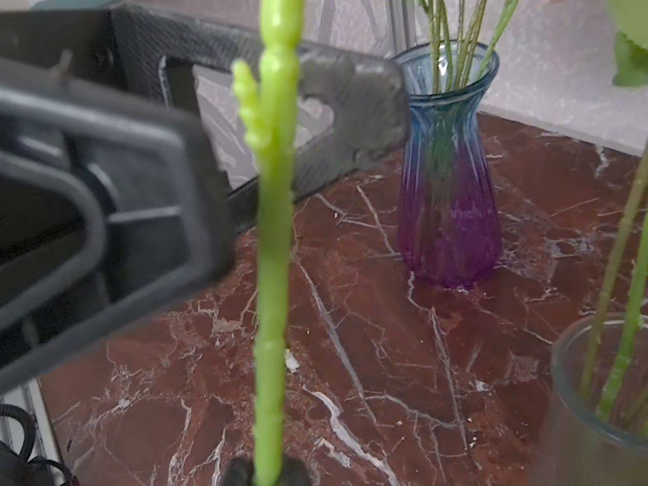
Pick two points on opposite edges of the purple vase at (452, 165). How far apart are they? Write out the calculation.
True size ≈ 7.7 cm
Edge pixels: (403, 167), (487, 165)
Size in pixels = √((487 − 403)² + (167 − 165)²) = 84 px
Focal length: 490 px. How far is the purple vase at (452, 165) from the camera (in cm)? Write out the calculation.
Depth = focal length × true size / size in pixels = 490 × 7.7 / 84 = 44.9 cm
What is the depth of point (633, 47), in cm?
18.1
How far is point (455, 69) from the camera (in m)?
0.438
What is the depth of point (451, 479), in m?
0.392
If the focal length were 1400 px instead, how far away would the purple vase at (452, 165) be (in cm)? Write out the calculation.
Depth = focal length × true size / size in pixels = 1400 × 7.7 / 84 = 128.3 cm
